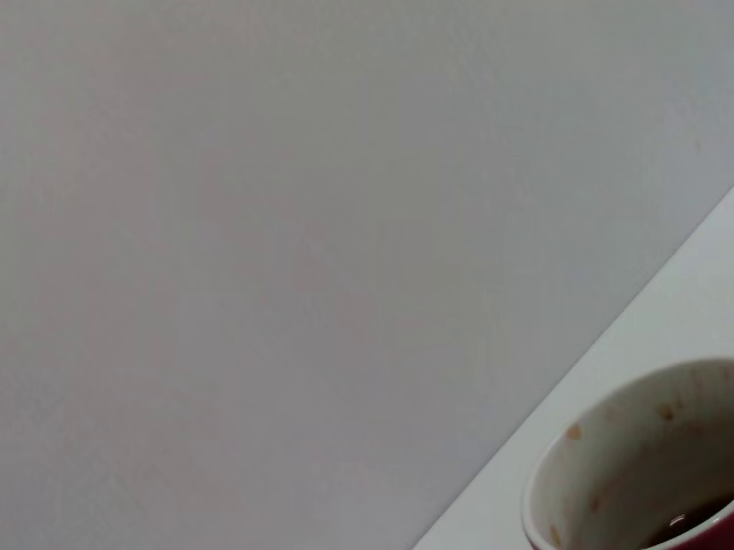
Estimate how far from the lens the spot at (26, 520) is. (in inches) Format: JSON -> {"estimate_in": 13.3}
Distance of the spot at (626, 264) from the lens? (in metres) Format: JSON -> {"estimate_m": 0.549}
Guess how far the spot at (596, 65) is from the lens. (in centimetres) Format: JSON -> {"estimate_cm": 54.5}
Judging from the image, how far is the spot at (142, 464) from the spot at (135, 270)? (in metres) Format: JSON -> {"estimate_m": 0.102}
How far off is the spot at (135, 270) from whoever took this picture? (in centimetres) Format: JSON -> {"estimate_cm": 37.8}
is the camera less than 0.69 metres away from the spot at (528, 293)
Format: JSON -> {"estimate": true}
